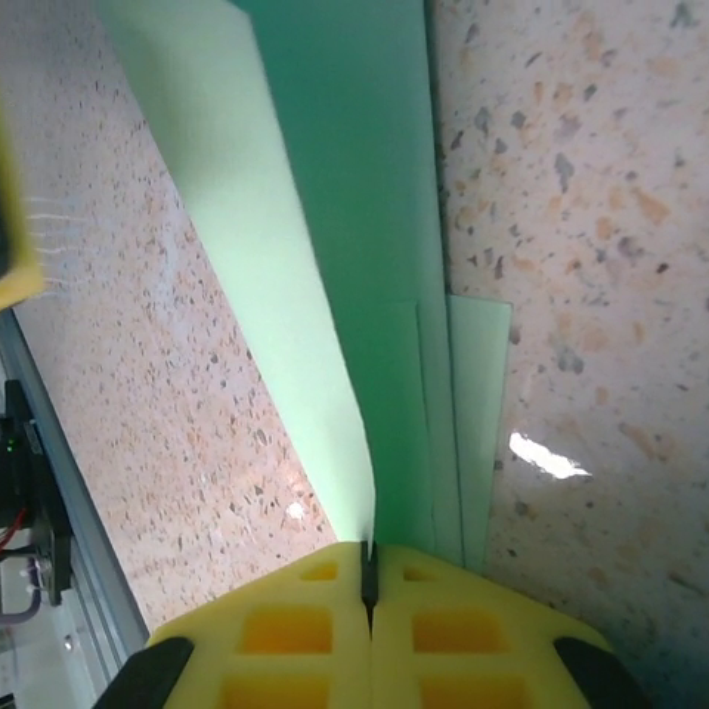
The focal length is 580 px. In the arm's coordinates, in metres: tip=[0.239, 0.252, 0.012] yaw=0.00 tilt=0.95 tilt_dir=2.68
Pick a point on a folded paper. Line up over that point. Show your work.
Folded paper: pixel (340, 192)
Where the gripper would land: (407, 562)
Gap right in the image: about -0.001 m
Gap up in the image: about 0.060 m
Image right, in the arm's axes = (cos(yaw), sin(yaw)) = (cos(0.00), sin(0.00)) = (1.000, 0.000)
Image up, in the arm's axes = (-sin(yaw), cos(yaw)) = (0.000, 1.000)
Move = gap right * image right + gap up * image up = -0.001 * (1.000, 0.000) + 0.060 * (0.000, 1.000) = (-0.001, 0.060) m
Goal = tip + move = (0.239, 0.252) + (-0.001, 0.060) = (0.238, 0.312) m
Length of the move = sqrt((-0.001)^2 + 0.060^2) = 0.060 m
Lined up already (within 0.02 m)? 0.060 >= 0.02, so no
